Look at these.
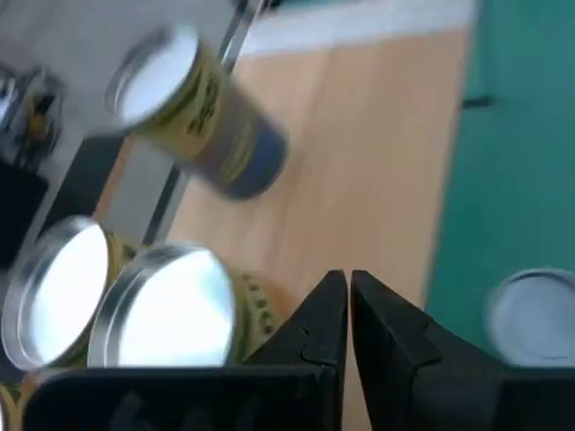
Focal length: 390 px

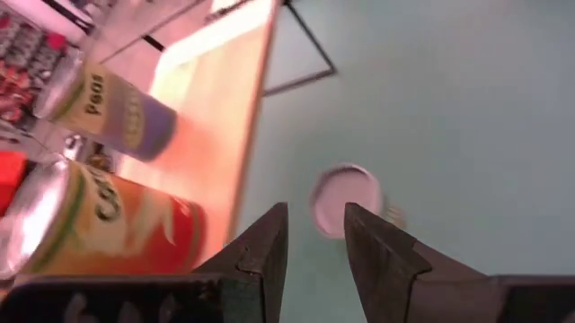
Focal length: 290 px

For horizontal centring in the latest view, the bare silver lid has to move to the right.
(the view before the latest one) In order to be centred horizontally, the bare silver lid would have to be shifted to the right.
